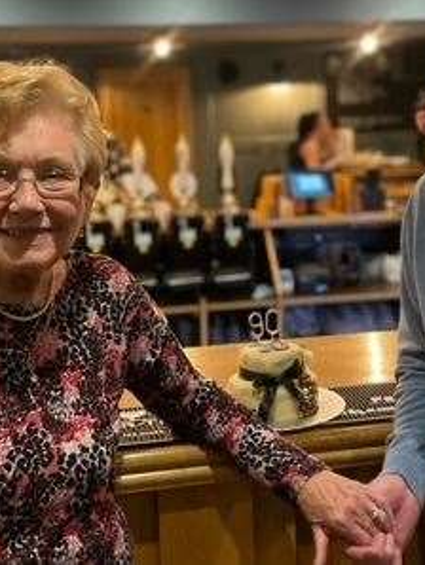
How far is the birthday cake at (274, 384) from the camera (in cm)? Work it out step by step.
Edges: (229, 386), (318, 386)
Real span ≈ 15.3 cm
Span in the image = 318 − 229 = 89 px
Focal length ≈ 1080 px
Distance = focal length × real span / span in the image = 1080 × 15.3 / 89 = 185.7 cm
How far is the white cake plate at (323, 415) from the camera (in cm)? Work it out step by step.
Edges: (280, 430), (333, 390)
Real span ≈ 11.7 cm
Span in the image = √((333 − 280)² + (430 − 390)²) = 66 px
Distance = focal length × real span / span in the image = 1080 × 11.7 / 66 = 191.5 cm
